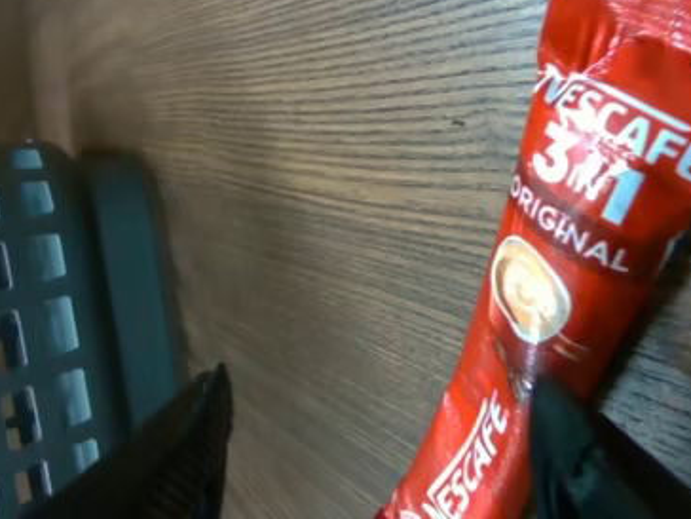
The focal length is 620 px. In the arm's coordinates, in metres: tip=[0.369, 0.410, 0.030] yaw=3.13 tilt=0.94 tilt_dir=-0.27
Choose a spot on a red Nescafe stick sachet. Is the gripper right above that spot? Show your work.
Red Nescafe stick sachet: at (665, 71)
Spot straight below the gripper: (498, 350)
Error right in the image ≈ 0.025 m
Error up in the image ≈ 0.050 m
Image right, in the arm's axes = (cos(yaw), sin(yaw)) = (cos(3.13), sin(3.13)) = (-1.000, 0.012)
Image up, in the arm's axes = (-sin(yaw), cos(yaw)) = (-0.012, -1.000)
Move = error right * image right + error up * image up = 0.025 * (-1.000, 0.012) + 0.050 * (-0.012, -1.000) = (-0.026, -0.050) m
Target = tip + move = (0.369, 0.410) + (-0.026, -0.050) = (0.343, 0.360) m
Distance to move = sqrt((-0.026)^2 + (-0.050)^2) = 0.056 m
Lined up (within 0.02 m)? 0.056 >= 0.02, so no
